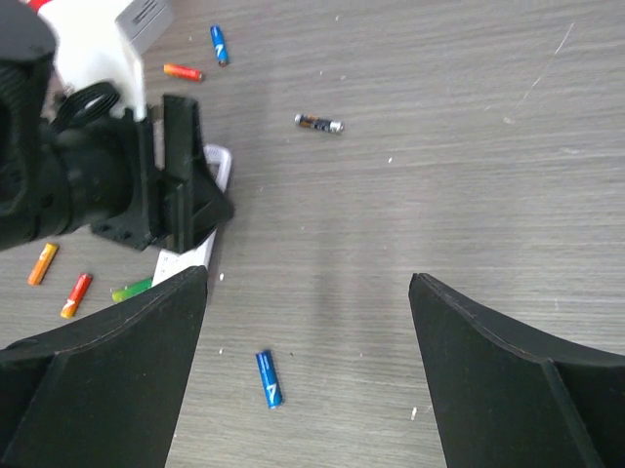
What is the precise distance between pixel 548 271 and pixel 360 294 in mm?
135

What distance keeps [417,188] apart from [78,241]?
0.325 meters

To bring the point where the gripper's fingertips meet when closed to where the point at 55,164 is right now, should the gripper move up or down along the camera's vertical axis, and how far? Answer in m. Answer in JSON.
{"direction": "up", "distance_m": 0.051}

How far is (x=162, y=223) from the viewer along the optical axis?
0.796 feet

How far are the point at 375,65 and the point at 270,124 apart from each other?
0.347 feet

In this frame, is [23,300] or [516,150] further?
[23,300]

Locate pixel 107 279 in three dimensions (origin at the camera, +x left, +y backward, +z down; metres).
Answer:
(0.194, -0.357, 0.043)

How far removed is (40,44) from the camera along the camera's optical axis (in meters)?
0.125

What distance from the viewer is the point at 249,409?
0.301 metres

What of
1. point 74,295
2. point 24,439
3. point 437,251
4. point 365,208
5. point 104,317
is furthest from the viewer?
point 74,295

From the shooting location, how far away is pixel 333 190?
320mm

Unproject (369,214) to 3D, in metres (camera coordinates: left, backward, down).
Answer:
(-0.045, -0.309, -0.015)

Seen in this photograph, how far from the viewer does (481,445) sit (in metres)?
0.087

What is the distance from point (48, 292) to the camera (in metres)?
0.371

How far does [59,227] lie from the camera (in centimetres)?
18.9

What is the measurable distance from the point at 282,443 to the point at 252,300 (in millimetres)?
111

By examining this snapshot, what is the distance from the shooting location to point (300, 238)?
1.047 feet

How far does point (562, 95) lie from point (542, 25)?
0.063 meters

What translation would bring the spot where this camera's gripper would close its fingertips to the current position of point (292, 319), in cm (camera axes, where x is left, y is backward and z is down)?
(1.5, -15.8, 5.1)

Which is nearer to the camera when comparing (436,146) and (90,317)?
(90,317)

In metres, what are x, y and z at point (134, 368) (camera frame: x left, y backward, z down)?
(0.043, -0.091, 0.032)

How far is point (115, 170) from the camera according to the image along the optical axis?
0.683 feet

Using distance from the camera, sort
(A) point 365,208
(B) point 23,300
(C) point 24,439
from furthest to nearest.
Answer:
(B) point 23,300
(A) point 365,208
(C) point 24,439

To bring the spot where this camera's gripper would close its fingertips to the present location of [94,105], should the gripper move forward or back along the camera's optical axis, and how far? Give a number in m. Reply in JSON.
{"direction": "forward", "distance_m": 0.056}

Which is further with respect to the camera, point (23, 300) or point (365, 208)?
point (23, 300)

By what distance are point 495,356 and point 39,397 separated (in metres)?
0.085

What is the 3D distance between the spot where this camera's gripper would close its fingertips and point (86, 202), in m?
0.128
